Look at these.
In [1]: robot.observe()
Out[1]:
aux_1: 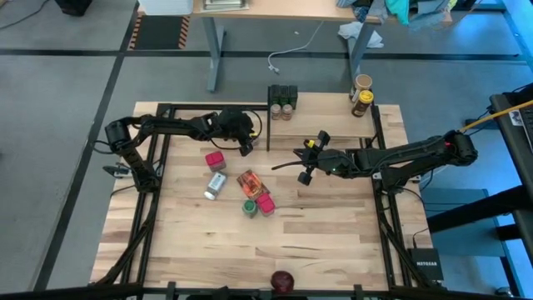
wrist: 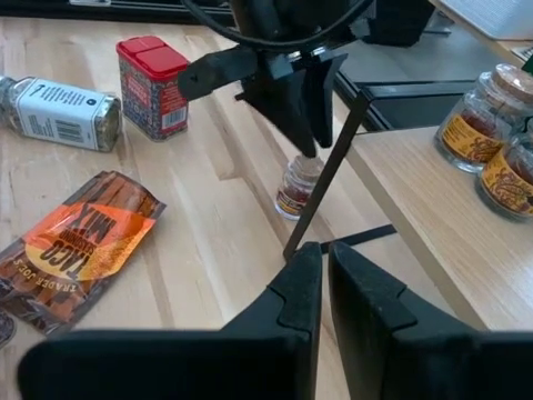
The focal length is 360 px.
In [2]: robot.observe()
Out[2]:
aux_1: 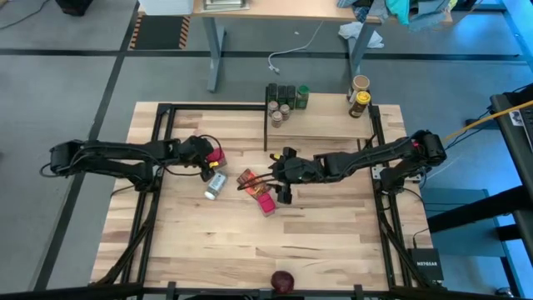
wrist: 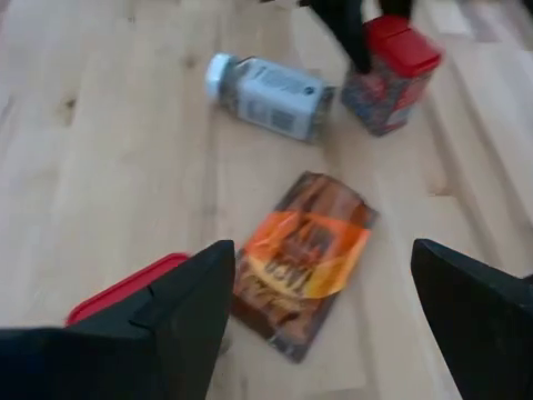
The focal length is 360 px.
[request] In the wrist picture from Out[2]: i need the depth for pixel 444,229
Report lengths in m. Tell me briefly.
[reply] 0.292m.
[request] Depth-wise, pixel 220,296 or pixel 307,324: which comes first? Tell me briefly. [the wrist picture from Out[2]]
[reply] Pixel 220,296 is nearer the lens.
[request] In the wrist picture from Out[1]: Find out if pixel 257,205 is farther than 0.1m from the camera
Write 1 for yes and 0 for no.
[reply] 1
